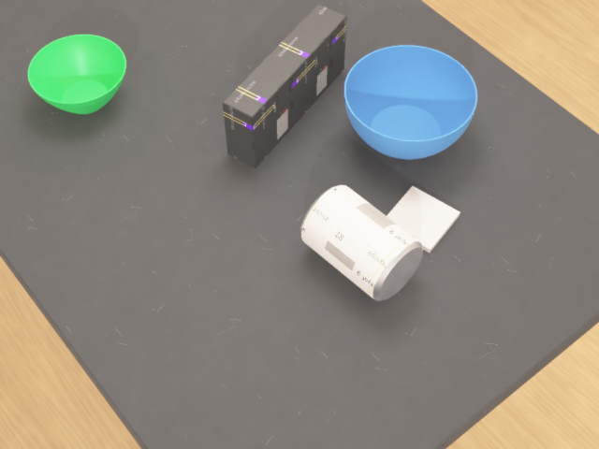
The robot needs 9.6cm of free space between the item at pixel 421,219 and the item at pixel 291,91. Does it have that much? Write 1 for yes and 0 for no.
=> 1
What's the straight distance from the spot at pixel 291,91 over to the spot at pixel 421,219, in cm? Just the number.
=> 20.6
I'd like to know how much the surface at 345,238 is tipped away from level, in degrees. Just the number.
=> 39
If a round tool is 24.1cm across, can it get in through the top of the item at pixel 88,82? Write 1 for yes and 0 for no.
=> 0
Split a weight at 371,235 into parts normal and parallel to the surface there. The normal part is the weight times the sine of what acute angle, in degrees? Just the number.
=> 80
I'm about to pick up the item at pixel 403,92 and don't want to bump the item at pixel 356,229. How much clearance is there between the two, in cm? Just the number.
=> 6.7
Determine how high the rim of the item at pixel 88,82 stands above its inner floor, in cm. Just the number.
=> 4.8
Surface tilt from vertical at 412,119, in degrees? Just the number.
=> 90
